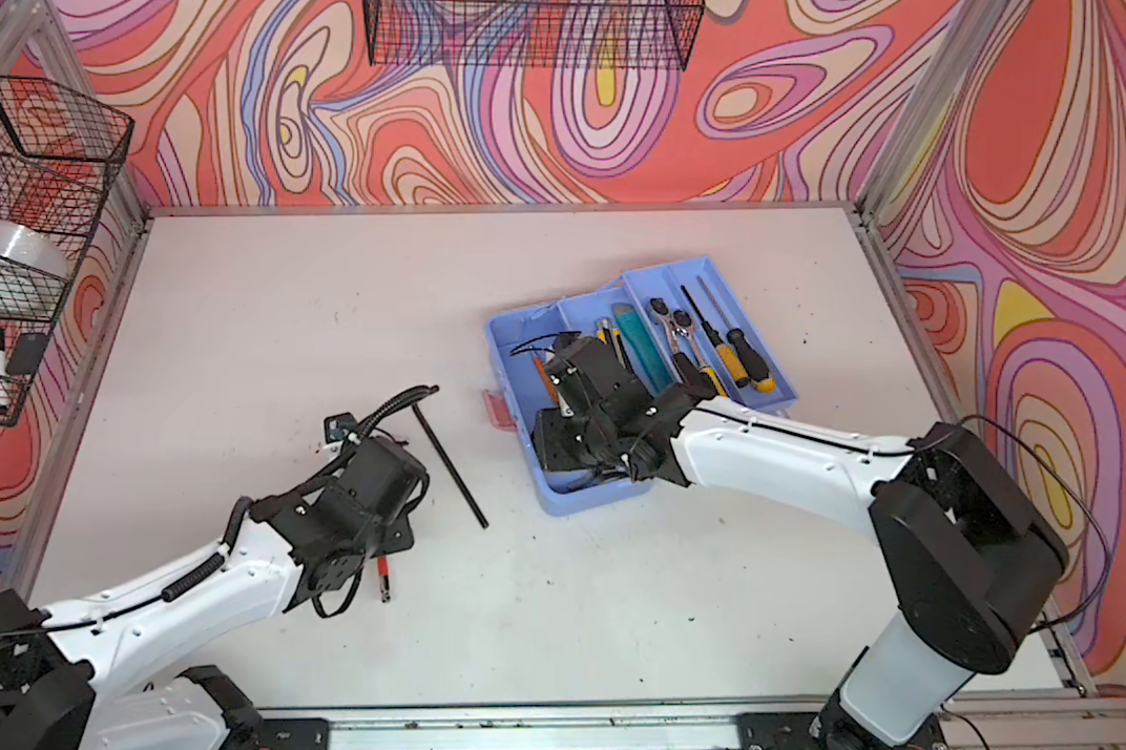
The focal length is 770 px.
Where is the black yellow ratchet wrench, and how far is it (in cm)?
(684, 320), 94.9 cm
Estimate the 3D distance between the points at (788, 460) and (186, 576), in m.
0.426
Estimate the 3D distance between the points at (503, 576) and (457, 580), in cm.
5.3
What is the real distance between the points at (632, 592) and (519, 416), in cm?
23.1
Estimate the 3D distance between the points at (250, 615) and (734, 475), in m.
0.381
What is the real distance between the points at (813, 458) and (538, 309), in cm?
51.7
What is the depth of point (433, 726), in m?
0.780
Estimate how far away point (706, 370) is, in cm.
90.7
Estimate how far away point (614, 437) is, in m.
0.697
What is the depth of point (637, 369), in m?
0.953
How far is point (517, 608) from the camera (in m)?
0.849
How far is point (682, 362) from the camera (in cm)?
91.3
